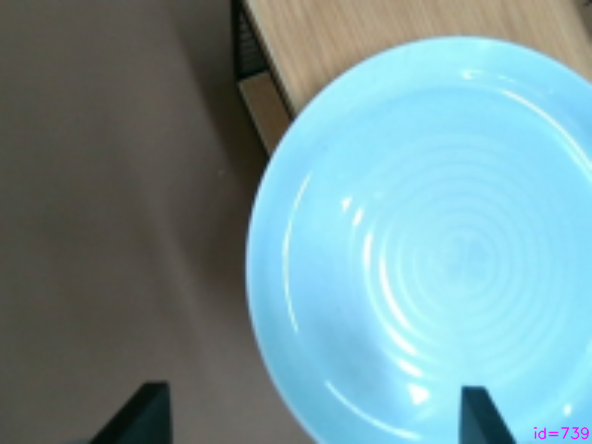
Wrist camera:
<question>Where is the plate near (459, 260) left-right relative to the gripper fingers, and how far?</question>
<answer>0.06 meters to the right to line up with the plate near (459, 260).</answer>
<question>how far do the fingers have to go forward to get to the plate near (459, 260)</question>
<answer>About 0.05 meters along the axis.</answer>
